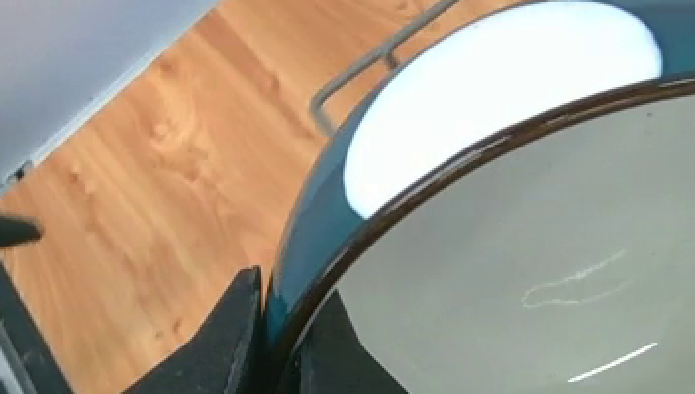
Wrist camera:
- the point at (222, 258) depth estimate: 611 millimeters.
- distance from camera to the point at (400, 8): 655 millimeters.
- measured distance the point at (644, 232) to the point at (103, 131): 602 millimeters.
